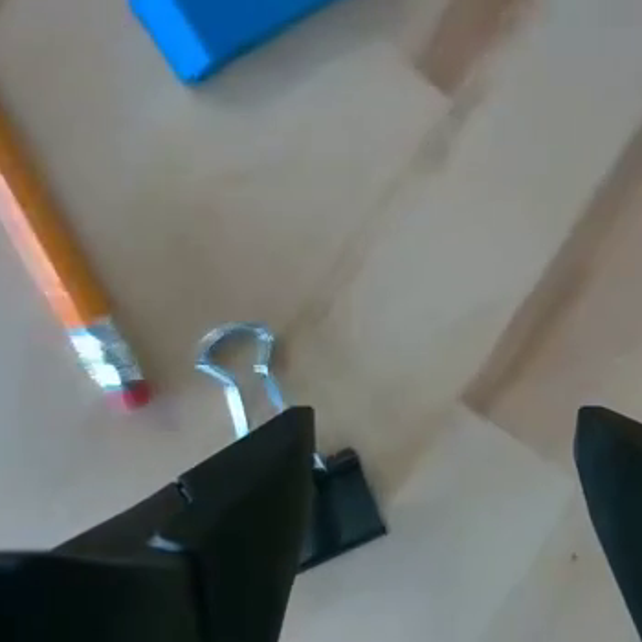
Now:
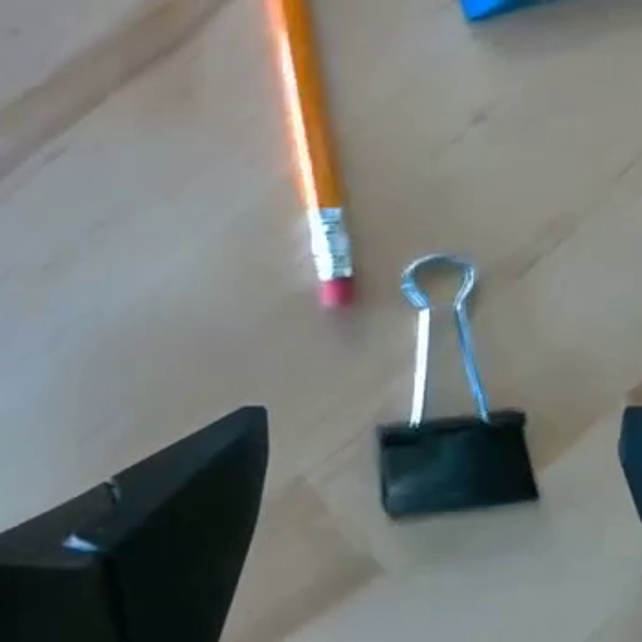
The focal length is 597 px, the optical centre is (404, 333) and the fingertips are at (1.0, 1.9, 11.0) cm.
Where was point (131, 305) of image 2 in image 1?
out of view
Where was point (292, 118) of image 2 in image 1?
[29, 247]
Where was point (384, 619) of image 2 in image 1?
out of view
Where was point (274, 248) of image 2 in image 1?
[52, 370]
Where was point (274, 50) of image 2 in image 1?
out of view
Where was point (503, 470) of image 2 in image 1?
[352, 512]
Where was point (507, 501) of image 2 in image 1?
[358, 544]
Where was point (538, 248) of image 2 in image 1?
[328, 291]
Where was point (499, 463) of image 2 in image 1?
[346, 506]
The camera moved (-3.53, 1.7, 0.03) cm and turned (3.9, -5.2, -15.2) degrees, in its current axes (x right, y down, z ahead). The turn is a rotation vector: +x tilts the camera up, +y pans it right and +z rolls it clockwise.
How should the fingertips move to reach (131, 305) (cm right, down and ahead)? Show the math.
Match in image 1: out of view, so can't triangulate
Depth by eye: about 12.8 cm
Right of the camera = (x - centre x) * depth / focal length = (131 - 404) * 12.8 / 597 = -5.9 cm
Down from the camera = (y - centre y) * depth / focal length = (305 - 333) * 12.8 / 597 = -0.6 cm
Offset = (right, down, depth) - fingertips = (-5.9, -0.6, 12.8) - (1.0, 1.9, 11.0) = (-6.9, -2.5, 1.8) cm
Between the fingers? no
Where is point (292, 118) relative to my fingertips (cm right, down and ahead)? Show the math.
Match in image 1: (29, 247)
Lens distortion: small
Without the rotation = (29, 247) rotated by (-3.9, 5.2, 15.2) degrees = (132, 208)
Disparity in x = 132 - 292 = -160 px
Pixels from centre = 132 - 404 = -272 px
Depth = (focal length * move right - pixels from centre * move ahead) / disparity = (597 * (-3.53) - (-272) * 0.03) / (-160) = (-2107.41 - (-8.16)) / (-160) = -2099.25 / (-160) = 13.1 cm
Right of the camera = (x - centre x) * depth / focal length = (292 - 404) * 13.1 / 597 = -2.5 cm
Down from the camera = (y - centre y) * depth / focal length = (118 - 333) * 13.1 / 597 = -4.7 cm
Offset = (right, down, depth) - fingertips = (-2.5, -4.7, 13.1) - (1.0, 1.9, 11.0) = (-3.5, -6.6, 2.1) cm
Between the fingers? no
